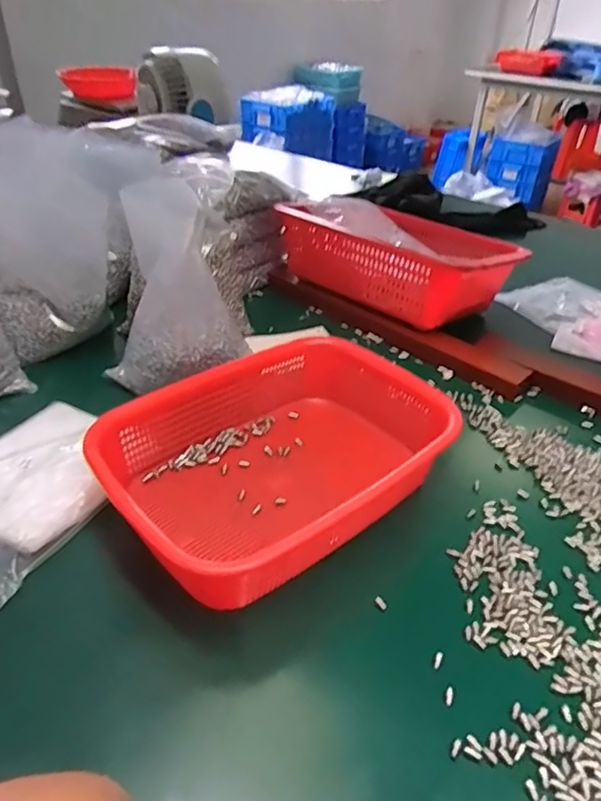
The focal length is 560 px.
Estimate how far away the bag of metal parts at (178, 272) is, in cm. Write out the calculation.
Edge pixels: (162, 176), (162, 388)
Real size ≈ 22.1 cm
Size in pixels = 388 - 176 = 212 px
Distance = focal length * real size / size in pixels = 560 * 22.1 / 212 = 58.4 cm
